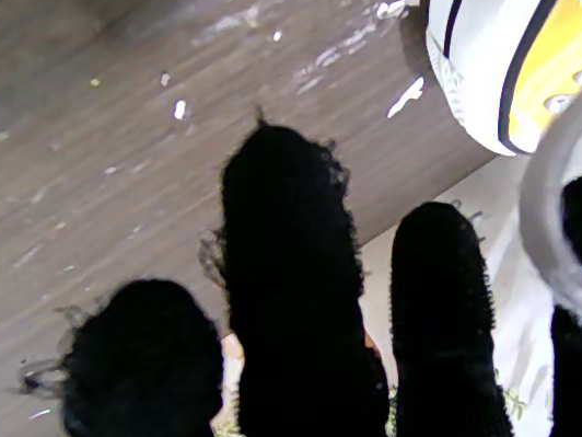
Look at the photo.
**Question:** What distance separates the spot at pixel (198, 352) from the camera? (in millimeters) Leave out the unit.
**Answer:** 88

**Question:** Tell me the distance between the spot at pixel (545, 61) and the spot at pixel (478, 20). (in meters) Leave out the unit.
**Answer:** 0.020

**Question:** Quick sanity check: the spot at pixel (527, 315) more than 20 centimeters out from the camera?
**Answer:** Yes

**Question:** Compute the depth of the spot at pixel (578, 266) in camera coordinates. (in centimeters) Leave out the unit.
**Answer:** 8.6

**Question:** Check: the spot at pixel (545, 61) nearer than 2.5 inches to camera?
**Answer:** No

